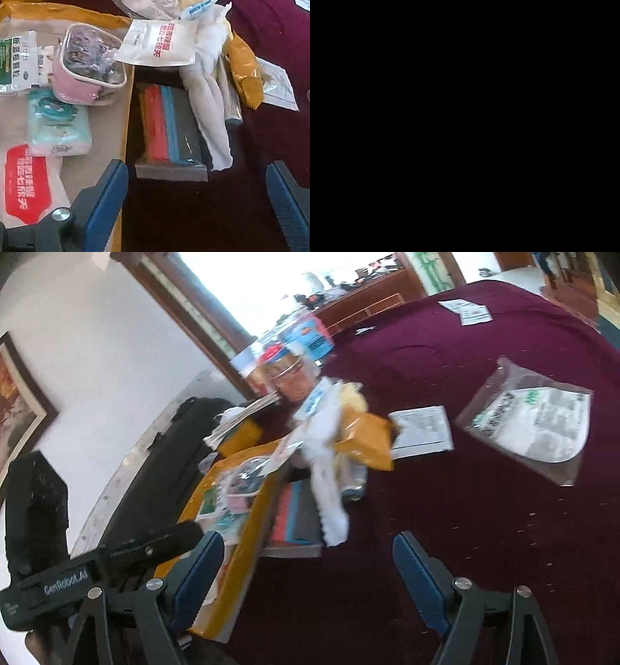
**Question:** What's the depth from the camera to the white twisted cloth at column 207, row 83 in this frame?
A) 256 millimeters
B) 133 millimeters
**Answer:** A

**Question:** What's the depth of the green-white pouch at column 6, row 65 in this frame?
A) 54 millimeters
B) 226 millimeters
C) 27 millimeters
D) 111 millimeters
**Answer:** B

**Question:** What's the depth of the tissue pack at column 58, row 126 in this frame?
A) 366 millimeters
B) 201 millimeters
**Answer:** B

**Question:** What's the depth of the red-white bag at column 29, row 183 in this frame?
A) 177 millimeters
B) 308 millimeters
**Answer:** A

